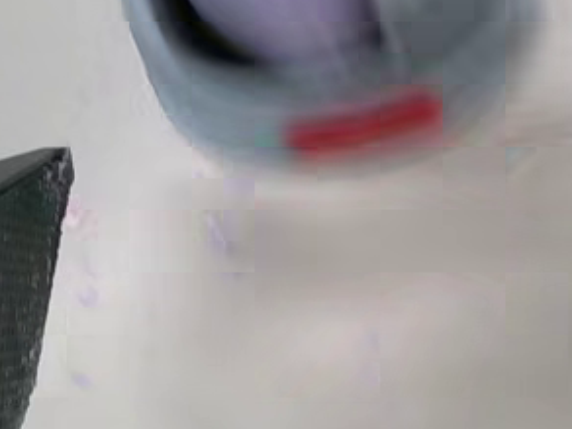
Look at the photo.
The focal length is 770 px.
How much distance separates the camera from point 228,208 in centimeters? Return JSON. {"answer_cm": 14.2}
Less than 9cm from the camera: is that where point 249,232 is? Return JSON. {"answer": false}
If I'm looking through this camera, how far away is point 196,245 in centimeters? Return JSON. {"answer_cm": 14.2}
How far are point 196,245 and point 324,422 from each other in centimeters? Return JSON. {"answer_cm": 3.8}
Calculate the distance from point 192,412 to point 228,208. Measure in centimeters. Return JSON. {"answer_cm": 3.6}
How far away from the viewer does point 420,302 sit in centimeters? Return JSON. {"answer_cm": 13.1}
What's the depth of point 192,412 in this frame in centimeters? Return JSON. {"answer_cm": 13.7}
